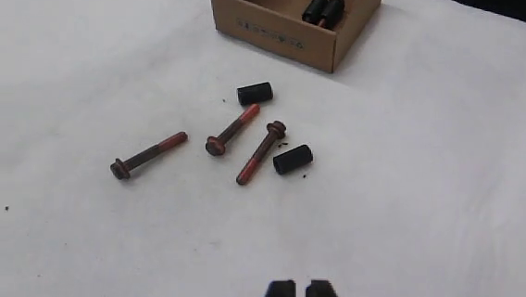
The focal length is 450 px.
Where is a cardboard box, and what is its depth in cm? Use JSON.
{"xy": [272, 32], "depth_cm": 49.4}
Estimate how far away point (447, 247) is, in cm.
38.1
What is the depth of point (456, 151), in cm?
44.0
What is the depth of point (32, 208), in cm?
39.6
